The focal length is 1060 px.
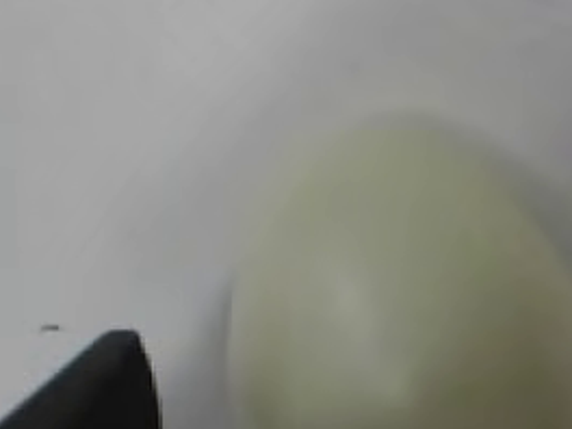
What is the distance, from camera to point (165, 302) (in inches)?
5.77

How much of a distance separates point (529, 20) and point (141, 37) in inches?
1.94

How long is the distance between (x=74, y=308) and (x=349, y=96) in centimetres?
4.7

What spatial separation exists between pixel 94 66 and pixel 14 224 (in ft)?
0.079

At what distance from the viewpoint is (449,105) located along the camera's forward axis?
0.134 m

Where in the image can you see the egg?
[412,356]

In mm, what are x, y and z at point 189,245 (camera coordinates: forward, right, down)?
(144, -13, 4)

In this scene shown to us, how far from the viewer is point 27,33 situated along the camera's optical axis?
0.463 ft

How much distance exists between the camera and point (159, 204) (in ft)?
0.471

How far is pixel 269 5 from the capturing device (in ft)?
0.444

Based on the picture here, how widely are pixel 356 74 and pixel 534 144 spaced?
2.5cm

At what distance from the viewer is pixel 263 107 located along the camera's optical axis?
0.138 m

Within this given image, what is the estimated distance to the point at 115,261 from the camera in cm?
14.7

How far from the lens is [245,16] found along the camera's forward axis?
13.6cm

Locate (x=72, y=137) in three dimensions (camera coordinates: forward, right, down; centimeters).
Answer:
(14.4, -2.7, -1.0)
